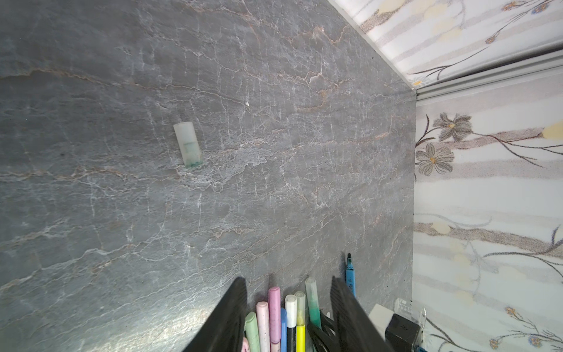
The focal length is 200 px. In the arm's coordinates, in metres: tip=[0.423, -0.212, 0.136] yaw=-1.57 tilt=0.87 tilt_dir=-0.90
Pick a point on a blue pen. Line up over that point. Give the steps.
Blue pen: at (350, 276)
Spot straight below the gripper: (196, 235)
Gap right in the picture ≈ 0.251 m
Gap up in the picture ≈ -0.109 m
Picture right, in the arm's axes = (cos(yaw), sin(yaw)) = (cos(-1.57), sin(-1.57)) = (0.001, -1.000)
Picture up, in the arm's axes = (-sin(yaw), cos(yaw)) = (1.000, 0.001)
Move = gap right × picture right + gap up × picture up = 0.251 × (0.001, -1.000) + (-0.109) × (1.000, 0.001) = (-0.109, -0.251) m
Target = tip + move = (0.423, -0.212) + (-0.109, -0.251) = (0.314, -0.463) m
Distance to move = √((-0.109)² + (-0.251)²) = 0.274 m
Already lined up (within 0.02 m)? 0.274 ≥ 0.02, so no
